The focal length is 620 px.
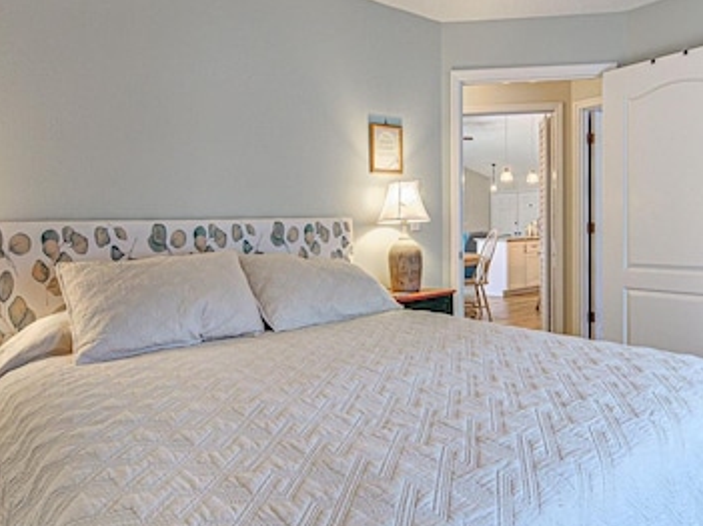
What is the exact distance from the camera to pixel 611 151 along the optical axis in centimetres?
381

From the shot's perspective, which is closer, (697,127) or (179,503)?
(179,503)

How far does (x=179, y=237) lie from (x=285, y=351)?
1.11 m

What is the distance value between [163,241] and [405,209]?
1.37 metres

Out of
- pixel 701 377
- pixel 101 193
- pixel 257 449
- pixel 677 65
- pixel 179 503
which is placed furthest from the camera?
pixel 677 65

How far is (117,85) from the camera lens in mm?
2903

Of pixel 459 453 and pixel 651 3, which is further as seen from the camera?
pixel 651 3

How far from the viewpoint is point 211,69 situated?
125 inches

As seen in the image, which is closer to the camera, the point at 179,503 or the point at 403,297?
the point at 179,503

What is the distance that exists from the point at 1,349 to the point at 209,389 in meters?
1.16

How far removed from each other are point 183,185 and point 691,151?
2.69 meters

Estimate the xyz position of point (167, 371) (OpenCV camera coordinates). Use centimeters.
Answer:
(-52, 32, 187)

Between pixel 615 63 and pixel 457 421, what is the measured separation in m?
3.38

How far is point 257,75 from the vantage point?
3333 mm

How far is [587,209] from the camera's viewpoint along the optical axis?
17.2 feet

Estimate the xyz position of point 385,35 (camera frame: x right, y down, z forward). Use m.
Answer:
(0.23, -1.34, 3.88)

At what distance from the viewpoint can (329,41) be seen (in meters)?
3.63

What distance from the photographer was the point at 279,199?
3.39 m

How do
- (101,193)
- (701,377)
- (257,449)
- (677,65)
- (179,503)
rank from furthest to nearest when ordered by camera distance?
1. (677,65)
2. (101,193)
3. (701,377)
4. (257,449)
5. (179,503)

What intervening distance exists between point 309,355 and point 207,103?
5.39 ft

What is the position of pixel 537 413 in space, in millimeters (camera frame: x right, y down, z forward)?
(401, 323, 1276)

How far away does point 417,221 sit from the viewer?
3.69m

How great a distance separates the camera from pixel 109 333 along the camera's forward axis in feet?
7.08
